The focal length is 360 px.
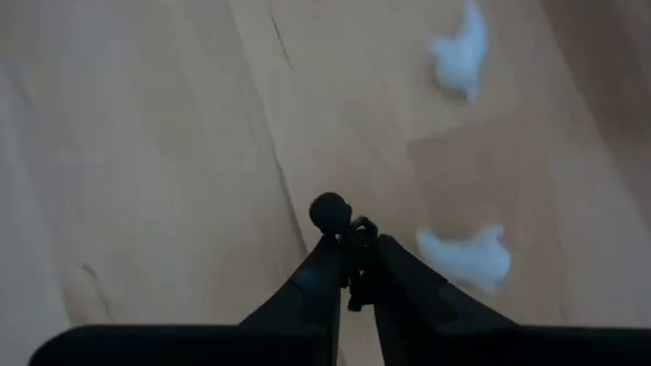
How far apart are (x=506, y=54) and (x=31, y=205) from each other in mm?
182

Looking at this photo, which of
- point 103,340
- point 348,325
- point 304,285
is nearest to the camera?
point 103,340

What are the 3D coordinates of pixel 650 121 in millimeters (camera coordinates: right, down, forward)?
(117, -22, 130)

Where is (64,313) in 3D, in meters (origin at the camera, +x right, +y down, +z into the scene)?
(-0.093, 0.047, 0.126)

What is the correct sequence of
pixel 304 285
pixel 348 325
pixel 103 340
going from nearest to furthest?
pixel 103 340, pixel 304 285, pixel 348 325

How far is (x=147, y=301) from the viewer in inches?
4.96

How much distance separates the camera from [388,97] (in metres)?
0.131

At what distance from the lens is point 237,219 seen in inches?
5.03

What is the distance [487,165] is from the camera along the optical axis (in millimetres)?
129

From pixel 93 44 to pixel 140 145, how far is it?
0.139ft

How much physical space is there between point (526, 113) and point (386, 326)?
0.311ft

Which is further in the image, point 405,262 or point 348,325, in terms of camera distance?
point 348,325

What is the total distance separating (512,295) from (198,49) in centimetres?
14.3

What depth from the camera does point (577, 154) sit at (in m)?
0.129

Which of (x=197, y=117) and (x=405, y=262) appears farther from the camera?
(x=197, y=117)

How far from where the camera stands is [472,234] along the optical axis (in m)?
0.127

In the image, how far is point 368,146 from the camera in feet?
0.425

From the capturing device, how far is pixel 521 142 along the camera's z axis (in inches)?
5.10

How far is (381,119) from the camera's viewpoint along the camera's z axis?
0.130 m

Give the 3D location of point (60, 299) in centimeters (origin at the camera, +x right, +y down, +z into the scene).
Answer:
(-9.5, 4.2, 12.6)

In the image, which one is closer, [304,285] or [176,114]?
[304,285]

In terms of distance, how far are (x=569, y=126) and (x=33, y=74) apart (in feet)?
0.649

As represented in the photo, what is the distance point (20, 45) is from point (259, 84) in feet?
0.299
